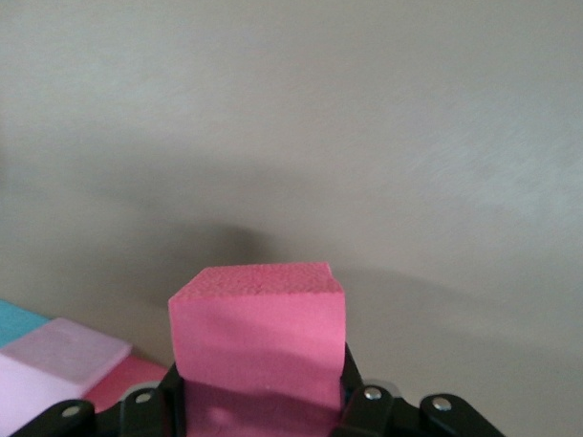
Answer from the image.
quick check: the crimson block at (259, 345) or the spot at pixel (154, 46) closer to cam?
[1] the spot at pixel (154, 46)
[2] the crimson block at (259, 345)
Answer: [2]
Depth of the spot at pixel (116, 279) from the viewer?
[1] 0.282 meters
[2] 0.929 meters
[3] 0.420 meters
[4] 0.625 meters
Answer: [1]
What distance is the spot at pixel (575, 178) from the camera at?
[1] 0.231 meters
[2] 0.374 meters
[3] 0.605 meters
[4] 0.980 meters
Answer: [1]
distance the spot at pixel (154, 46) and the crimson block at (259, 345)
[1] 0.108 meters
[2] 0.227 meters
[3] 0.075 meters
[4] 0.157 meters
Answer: [2]
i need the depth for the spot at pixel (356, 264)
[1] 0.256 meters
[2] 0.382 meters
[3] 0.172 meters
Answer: [1]
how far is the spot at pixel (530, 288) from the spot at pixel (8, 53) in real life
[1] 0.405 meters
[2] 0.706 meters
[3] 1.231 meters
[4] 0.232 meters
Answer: [1]
